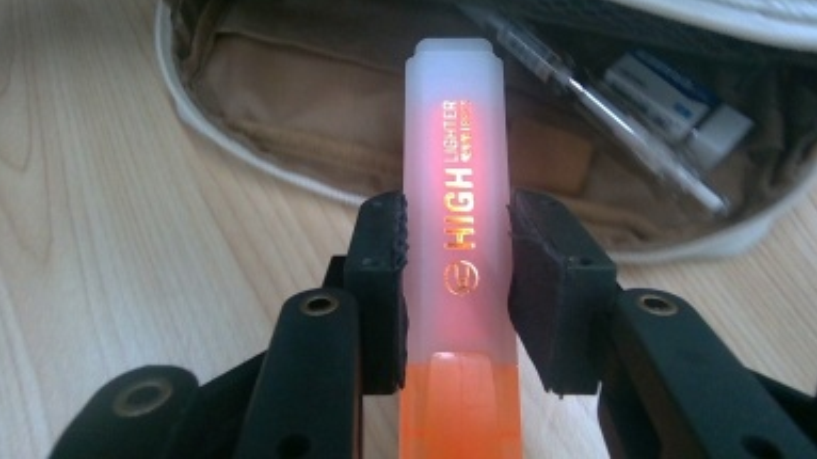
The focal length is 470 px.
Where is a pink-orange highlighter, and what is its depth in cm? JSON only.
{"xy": [451, 212], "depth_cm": 9.1}
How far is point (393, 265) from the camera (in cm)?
7.2
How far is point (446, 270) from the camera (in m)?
0.087
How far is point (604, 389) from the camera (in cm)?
6.9
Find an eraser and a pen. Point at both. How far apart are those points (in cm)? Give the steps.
Eraser: at (719, 133), depth ≈ 13.7 cm
Pen: at (609, 107), depth ≈ 14.2 cm
Gap across the image ≈ 3.2 cm
Depth gap = 14.2 - 13.7 = 0.5 cm
Distance = √(gap across the image² + depth gap²) = √(3.2² + 0.5²) = 3.2 cm
